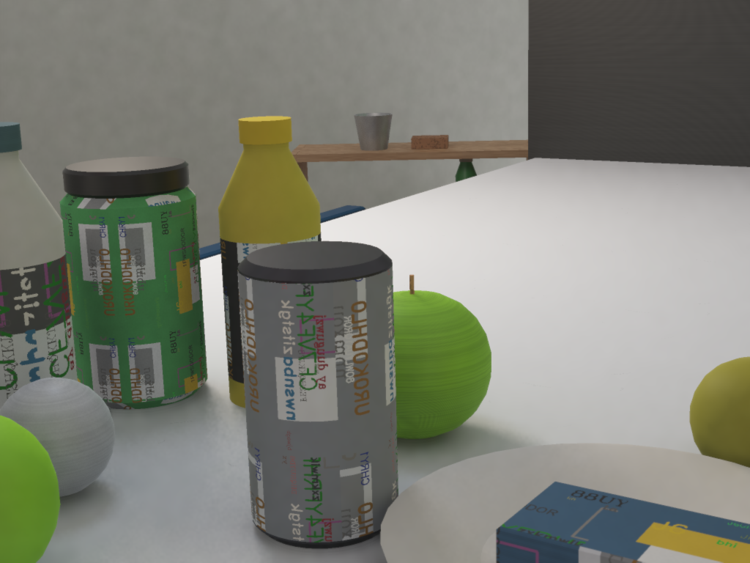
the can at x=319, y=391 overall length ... 5.2 inches
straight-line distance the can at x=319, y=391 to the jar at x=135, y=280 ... 8.5 inches
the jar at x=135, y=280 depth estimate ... 25.2 inches
